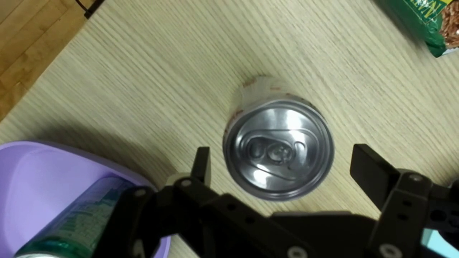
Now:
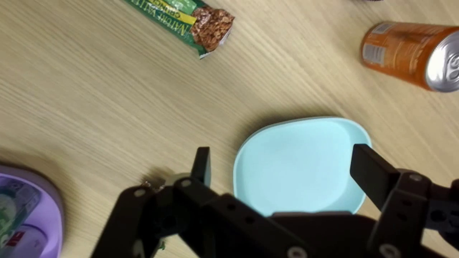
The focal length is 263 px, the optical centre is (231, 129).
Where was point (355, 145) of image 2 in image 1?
on the gripper
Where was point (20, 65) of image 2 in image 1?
[186, 52]
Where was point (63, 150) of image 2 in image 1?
hidden
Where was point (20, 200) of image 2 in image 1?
hidden
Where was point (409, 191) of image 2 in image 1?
on the gripper
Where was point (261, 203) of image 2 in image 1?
out of view
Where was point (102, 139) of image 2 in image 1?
hidden
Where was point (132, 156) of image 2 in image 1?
hidden
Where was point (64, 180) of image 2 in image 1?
hidden
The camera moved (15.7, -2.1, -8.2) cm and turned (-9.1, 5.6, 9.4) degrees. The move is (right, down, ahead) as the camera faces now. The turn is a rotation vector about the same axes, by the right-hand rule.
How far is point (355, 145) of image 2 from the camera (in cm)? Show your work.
Match in image 1: it moves with the camera, so can't triangulate
Depth by eye: about 15.6 cm
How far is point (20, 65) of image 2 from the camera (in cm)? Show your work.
Match in image 1: (186, 52)
Lens distortion: small
Without the rotation = (186, 52) rotated by (9.1, -5.6, -9.4) degrees = (139, 13)
Shift in x = 139 - 20 = 119 px
Pixels from centre = 139 - 231 = -92 px
Depth = (focal length * move right - pixels from centre * move ahead) / shift = (263 * 15.7 - (-92) * (-8.2)) / 119 = (4129.1 - 754.4) / 119 = 3374.7 / 119 = 28.4 cm
